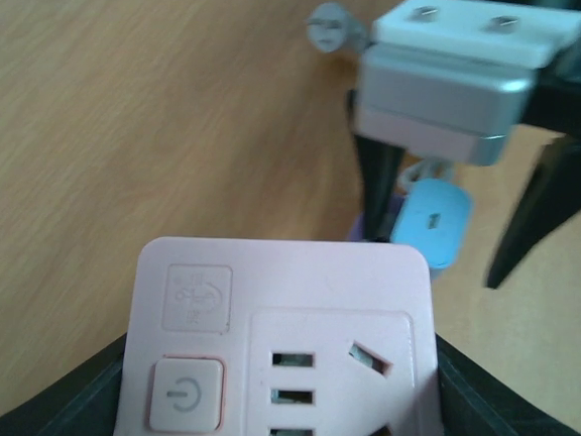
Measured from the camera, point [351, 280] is 8 centimetres away.
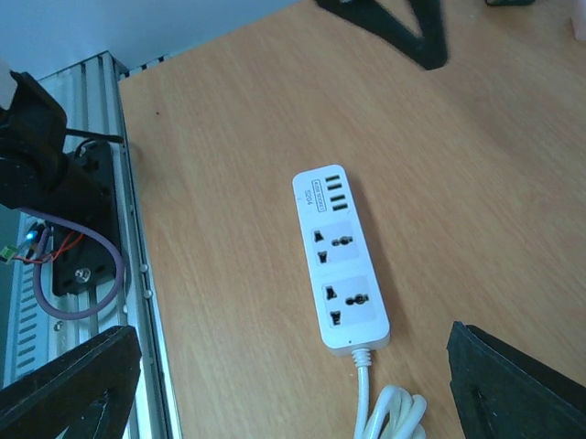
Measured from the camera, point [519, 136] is 34 centimetres away.
